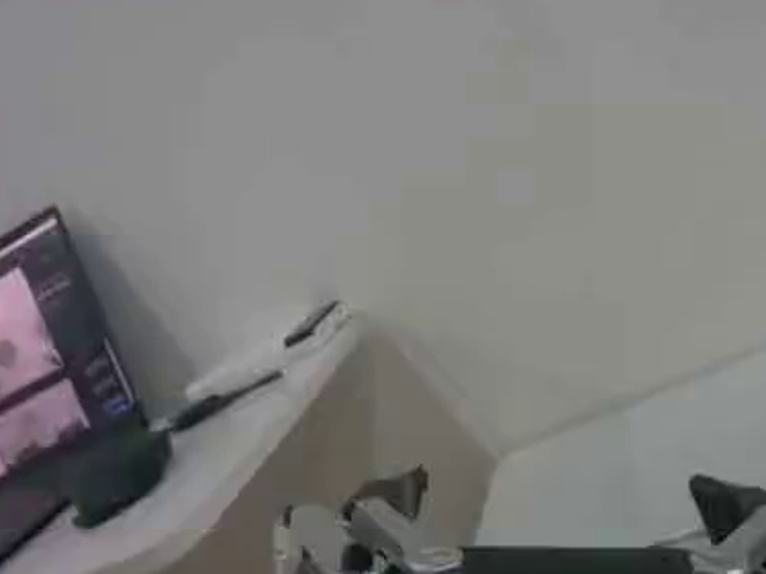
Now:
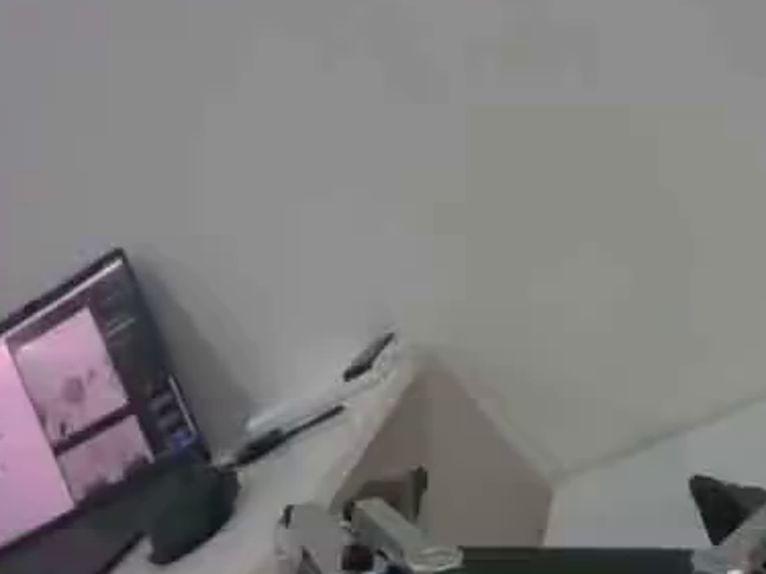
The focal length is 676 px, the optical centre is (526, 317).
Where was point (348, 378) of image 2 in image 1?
[288, 345]
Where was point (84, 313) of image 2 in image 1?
[16, 274]
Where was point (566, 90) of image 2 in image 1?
[514, 60]
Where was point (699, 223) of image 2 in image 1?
[643, 199]
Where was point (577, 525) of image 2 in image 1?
[520, 499]
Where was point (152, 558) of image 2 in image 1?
[78, 521]
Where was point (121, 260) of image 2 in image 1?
[56, 219]
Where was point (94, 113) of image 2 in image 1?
[25, 64]
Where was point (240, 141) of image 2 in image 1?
[180, 100]
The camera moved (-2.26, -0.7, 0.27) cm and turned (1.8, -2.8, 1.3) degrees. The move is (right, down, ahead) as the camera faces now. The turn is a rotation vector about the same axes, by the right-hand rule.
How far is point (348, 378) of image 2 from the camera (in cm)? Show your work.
Match in image 1: (288, 345)
Lens distortion: small
Corrected for the turn = (288, 345) rotated by (-1.8, 2.8, -1.3) degrees = (325, 371)
Disparity in x = 325 - 348 = -23 px
Pixels from centre = 325 - 526 = -201 px
Depth = (focal length * move right - pixels from centre * move ahead) / disparity = (676 * (-2.26) - (-201) * 0.27) / (-23) = (-1527.76 - (-54.27)) / (-23) = -1473.49 / (-23) = 64.1 cm
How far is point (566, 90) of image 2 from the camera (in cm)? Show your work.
Match in image 1: (514, 60)
Lens distortion: small
Corrected for the turn = (514, 60) rotated by (-1.8, 2.8, -1.3) degrees = (541, 84)
Disparity in x = 541 - 566 = -25 px
Pixels from centre = 541 - 526 = 15 px
Depth = (focal length * move right - pixels from centre * move ahead) / disparity = (676 * (-2.26) - 15 * 0.27) / (-25) = (-1527.76 - 4.05) / (-25) = -1531.81 / (-25) = 61.3 cm
